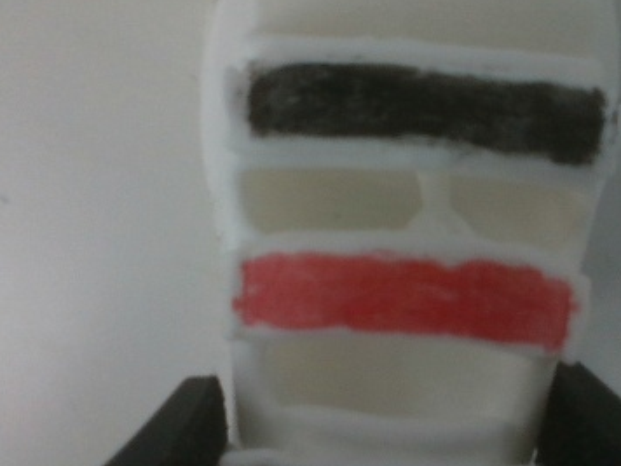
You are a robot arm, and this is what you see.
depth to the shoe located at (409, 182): 93mm
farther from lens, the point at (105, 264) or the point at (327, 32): the point at (105, 264)
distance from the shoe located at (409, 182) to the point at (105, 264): 64mm
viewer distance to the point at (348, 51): 92mm
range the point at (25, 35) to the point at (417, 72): 63mm
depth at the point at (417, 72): 91mm
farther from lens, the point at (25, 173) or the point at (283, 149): the point at (25, 173)
